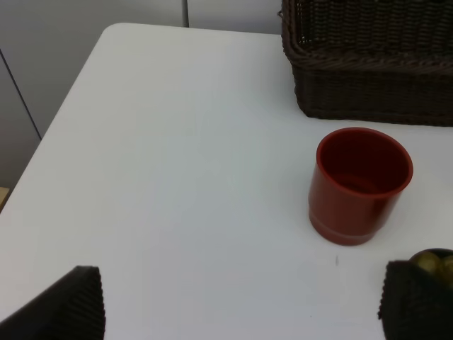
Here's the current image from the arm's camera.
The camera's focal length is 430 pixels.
**Tell me the x, y, z offset in cm from the gripper's fingertips to the red cup, along camera axes x right, y up, z backward.**
(12.8, 3.2, -30.0)

